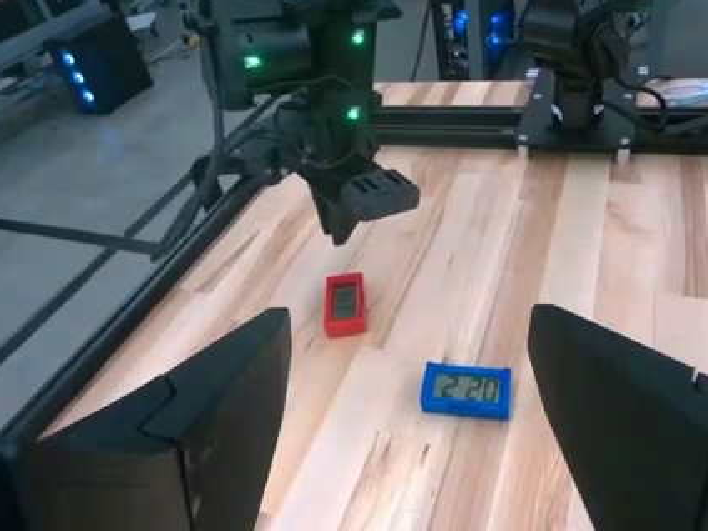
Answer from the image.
If the photo is flipped horizontally, on which side of the red clock at pixel (343, 304) would the blue clock at pixel (466, 389) appear: left or right? left
Reading the picture like a line of English text, which of the red clock at pixel (343, 304) or the blue clock at pixel (466, 389) would you reach first? the red clock
